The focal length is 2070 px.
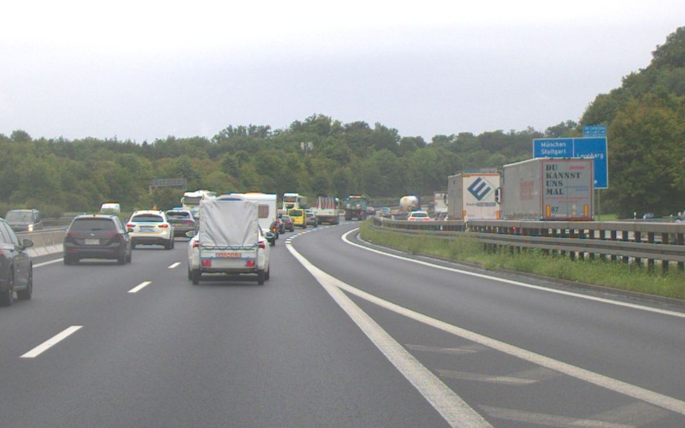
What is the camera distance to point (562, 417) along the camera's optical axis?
15.5 m

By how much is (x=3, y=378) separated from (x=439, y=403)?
14.6ft

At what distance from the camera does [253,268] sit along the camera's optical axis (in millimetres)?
43772

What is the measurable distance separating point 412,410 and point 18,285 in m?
17.2

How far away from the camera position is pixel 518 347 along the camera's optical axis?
23.4m

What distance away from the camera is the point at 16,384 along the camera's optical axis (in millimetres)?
17930

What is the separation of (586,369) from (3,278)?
13.9 meters

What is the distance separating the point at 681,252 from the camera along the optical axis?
4129cm

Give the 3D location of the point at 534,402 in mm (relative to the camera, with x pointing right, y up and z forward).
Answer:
(1534, -1498, 16597)

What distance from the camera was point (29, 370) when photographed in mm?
19591

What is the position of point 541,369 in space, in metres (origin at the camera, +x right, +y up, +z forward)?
(1.94, -1.51, 20.36)

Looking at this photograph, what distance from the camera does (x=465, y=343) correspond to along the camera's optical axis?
24.3 metres

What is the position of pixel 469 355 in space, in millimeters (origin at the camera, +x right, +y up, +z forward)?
(1351, -1504, 22134)

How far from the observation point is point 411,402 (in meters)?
16.5

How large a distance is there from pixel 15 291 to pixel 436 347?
10.6 m

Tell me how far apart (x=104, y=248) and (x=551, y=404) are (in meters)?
42.9

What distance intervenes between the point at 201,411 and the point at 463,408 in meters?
2.04

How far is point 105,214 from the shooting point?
5919 centimetres
